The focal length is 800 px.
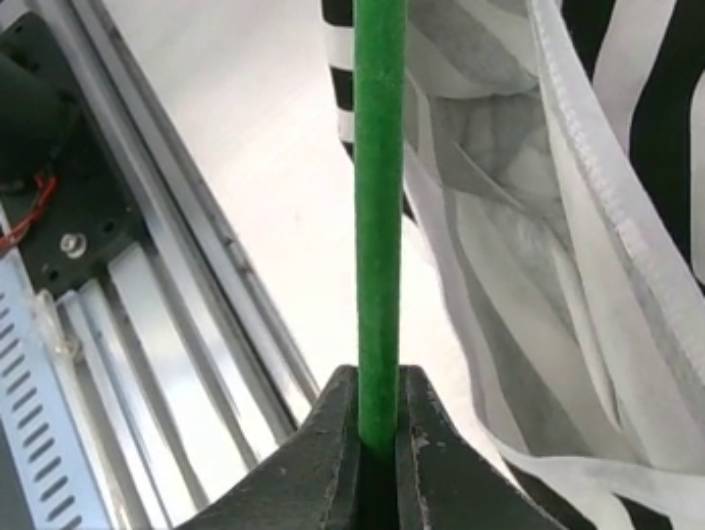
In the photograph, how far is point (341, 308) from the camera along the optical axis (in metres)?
0.352

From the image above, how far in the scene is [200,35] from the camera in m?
0.450

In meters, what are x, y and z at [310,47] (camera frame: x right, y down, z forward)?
(-0.021, -0.110, 0.409)

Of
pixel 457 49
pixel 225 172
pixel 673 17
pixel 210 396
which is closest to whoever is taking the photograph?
pixel 673 17

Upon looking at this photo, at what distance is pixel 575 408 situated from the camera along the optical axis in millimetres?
283

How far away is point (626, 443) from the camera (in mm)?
273

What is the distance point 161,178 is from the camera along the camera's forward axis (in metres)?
0.427

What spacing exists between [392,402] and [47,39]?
46.1 centimetres

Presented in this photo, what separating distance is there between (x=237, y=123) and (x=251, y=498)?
346mm

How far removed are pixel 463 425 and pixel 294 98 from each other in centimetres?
18.8

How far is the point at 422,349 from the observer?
0.327 metres

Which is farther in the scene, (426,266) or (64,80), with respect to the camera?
(64,80)

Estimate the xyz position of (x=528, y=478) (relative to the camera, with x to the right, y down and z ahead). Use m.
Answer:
(0.059, 0.071, 0.262)

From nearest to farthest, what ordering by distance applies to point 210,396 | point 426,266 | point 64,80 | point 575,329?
point 575,329 < point 426,266 < point 210,396 < point 64,80

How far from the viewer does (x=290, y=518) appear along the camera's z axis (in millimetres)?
81

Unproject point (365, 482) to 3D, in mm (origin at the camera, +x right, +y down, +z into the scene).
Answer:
(2, 26, 96)

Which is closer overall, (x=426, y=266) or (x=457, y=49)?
(x=457, y=49)

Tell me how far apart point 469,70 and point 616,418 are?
0.145 metres

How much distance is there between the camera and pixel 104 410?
0.391 metres

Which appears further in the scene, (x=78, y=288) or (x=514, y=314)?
(x=78, y=288)

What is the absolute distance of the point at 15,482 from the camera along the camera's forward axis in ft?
1.321

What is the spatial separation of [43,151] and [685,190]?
0.334 metres

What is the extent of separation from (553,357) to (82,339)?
0.795 feet
